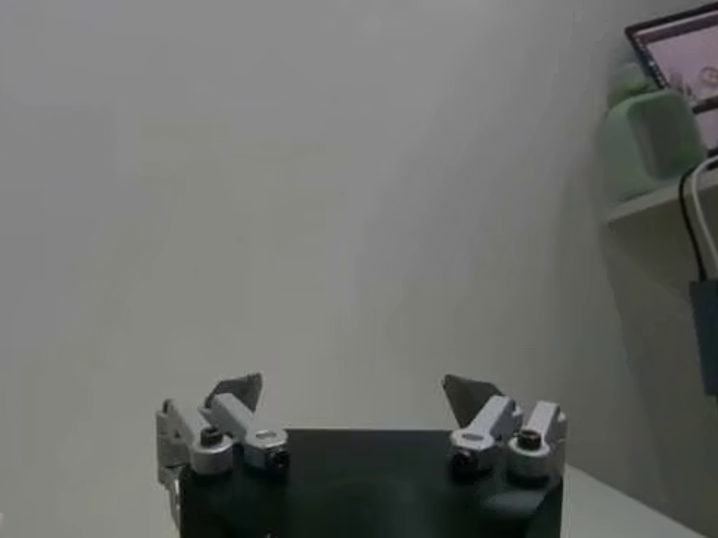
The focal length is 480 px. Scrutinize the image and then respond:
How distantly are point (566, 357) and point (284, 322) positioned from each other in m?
0.409

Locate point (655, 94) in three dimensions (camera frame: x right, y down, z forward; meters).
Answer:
(0.396, -0.234, 0.661)

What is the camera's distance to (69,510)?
1.962ft

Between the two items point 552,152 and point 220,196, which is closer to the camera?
point 220,196

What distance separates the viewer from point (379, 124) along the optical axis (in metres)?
0.705

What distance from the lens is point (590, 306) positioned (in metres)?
0.719

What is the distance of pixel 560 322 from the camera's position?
711mm

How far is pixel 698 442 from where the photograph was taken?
0.722m

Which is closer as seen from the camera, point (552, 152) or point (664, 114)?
point (664, 114)

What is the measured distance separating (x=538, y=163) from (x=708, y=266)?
0.865 feet

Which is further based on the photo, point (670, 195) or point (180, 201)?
point (180, 201)

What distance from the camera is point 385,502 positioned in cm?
12.7

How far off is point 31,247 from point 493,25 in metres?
0.748

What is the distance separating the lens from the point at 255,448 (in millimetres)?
140

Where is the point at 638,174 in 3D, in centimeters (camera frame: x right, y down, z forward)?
(36.7, -12.4, 65.0)

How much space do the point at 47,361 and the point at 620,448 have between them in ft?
2.655

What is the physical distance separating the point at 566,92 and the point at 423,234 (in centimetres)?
31.9

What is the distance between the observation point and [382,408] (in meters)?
0.664

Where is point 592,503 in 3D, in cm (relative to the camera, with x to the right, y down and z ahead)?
(22.6, 22.7, 47.3)

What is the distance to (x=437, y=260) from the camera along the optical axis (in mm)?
695

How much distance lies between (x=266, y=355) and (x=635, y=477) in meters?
0.556
